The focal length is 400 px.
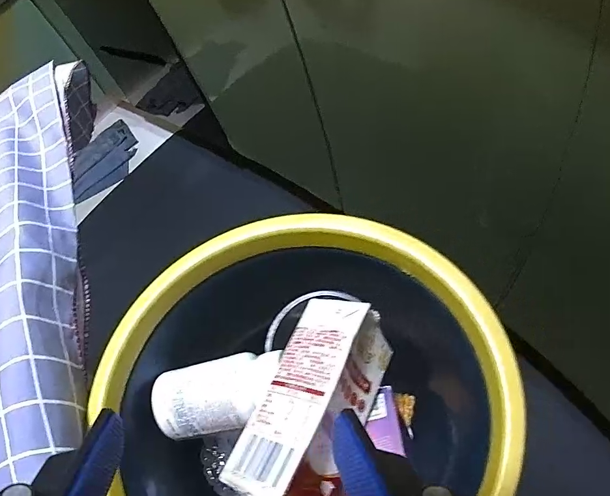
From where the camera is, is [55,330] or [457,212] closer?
[55,330]

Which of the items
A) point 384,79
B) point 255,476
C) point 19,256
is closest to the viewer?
point 255,476

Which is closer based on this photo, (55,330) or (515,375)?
(515,375)

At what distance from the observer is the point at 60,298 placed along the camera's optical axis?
223 millimetres

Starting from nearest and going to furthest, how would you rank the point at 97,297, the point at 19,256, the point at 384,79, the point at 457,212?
the point at 19,256 → the point at 384,79 → the point at 457,212 → the point at 97,297

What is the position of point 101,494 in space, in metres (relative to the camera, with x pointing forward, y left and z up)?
(0.073, 0.047, -0.058)

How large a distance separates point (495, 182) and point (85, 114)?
1.790ft

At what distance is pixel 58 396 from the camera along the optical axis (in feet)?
0.570

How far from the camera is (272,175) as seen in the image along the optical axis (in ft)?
3.899

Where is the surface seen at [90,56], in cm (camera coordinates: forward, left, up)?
(123.7, 74.9, 76.8)

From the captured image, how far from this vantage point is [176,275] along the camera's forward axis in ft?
0.759

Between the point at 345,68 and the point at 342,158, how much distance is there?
9.37 inches

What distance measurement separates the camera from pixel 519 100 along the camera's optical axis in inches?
14.87

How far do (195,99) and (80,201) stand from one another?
67.9 cm

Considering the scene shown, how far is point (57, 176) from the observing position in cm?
28.9

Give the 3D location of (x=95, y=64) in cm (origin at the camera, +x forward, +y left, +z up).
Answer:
(127.6, 74.9, 74.8)

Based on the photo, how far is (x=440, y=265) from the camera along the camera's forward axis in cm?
20.4

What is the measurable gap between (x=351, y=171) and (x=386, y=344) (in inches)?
23.20

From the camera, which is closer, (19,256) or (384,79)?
(19,256)

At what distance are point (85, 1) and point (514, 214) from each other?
115.3 centimetres

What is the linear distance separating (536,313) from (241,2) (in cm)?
71.2

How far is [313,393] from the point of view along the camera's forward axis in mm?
183

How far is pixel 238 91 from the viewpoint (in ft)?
2.721
